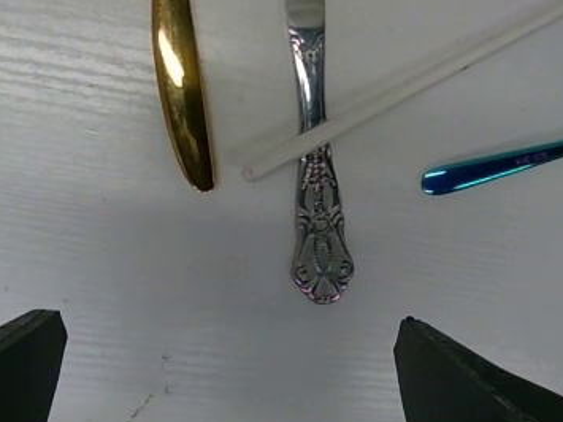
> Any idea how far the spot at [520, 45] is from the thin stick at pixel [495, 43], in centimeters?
1.2
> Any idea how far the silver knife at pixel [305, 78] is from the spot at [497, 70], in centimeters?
8.0
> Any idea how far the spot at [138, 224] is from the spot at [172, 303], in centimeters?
3.7
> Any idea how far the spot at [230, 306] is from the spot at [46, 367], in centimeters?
13.2
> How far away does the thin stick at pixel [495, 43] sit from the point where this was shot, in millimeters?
261
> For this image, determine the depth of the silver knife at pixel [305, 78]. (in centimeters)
25.2
